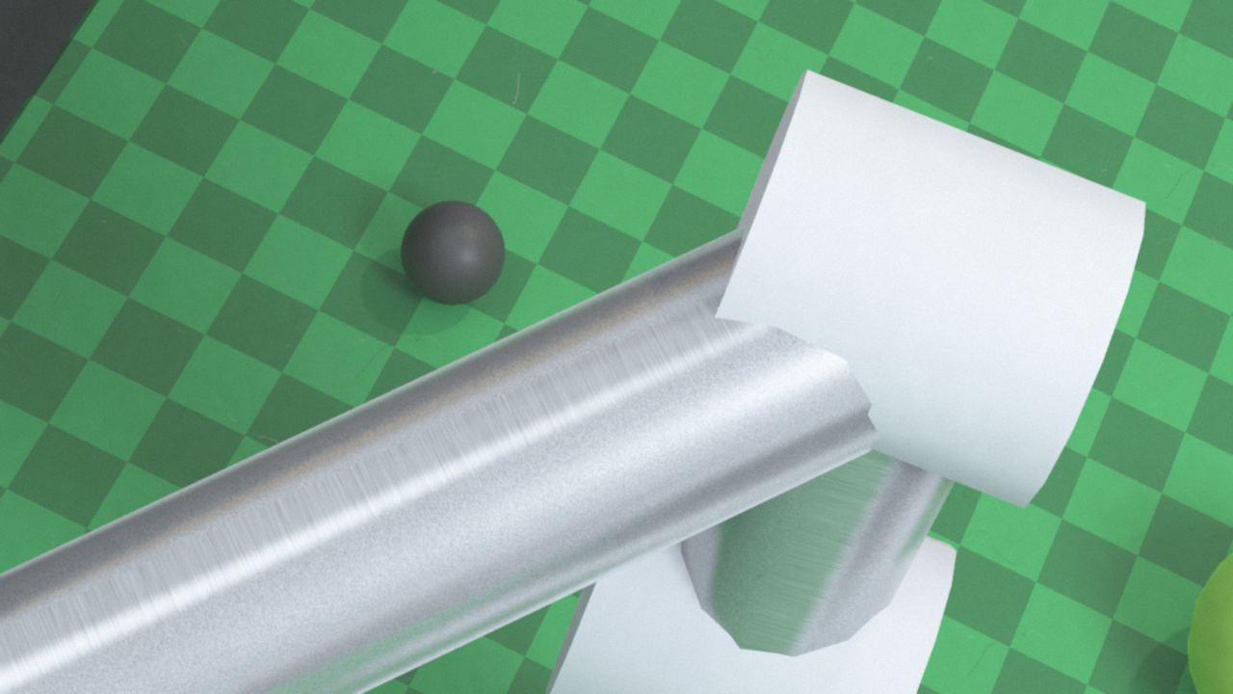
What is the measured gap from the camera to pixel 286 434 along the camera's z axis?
120.9 cm

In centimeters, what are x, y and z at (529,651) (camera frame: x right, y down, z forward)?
(-2.8, 9.6, 118.6)

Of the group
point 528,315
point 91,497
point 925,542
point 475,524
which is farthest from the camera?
point 528,315

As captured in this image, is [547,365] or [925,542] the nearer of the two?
[547,365]

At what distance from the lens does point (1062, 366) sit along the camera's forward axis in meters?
0.864

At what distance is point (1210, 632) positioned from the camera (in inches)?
46.96

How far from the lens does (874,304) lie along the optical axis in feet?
2.835

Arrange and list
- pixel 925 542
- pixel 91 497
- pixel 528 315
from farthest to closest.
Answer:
pixel 528 315
pixel 91 497
pixel 925 542

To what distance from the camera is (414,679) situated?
1.171 meters

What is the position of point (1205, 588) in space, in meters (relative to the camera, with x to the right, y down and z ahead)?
(0.190, 0.078, 1.208)

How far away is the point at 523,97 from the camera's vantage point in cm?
130.5

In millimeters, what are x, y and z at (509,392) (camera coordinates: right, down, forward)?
(-25, 11, 868)

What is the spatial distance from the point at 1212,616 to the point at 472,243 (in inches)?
10.52

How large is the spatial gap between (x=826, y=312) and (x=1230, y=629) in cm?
36.4

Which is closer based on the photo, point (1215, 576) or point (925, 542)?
point (925, 542)

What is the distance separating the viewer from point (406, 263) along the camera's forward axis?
1233 mm

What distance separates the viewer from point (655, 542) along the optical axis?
2.891ft

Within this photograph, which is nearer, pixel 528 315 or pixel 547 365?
pixel 547 365

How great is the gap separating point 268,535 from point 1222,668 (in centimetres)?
43.0

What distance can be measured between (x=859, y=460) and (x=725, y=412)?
51 mm

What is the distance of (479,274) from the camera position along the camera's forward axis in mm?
1228

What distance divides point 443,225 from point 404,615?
0.377 meters

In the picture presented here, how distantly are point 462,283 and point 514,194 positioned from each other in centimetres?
6.5
